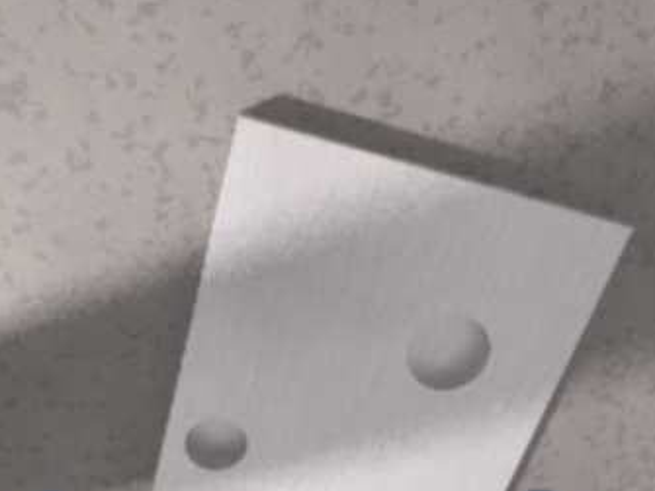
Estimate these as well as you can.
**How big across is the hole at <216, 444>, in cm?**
Roughly 2.0 centimetres

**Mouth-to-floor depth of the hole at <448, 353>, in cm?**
Roughly 0.7 centimetres

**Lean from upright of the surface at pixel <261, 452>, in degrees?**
Roughly 90 degrees

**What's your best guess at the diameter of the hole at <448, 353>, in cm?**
Roughly 2.6 centimetres

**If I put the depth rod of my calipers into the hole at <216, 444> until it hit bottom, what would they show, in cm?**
Roughly 0.7 centimetres

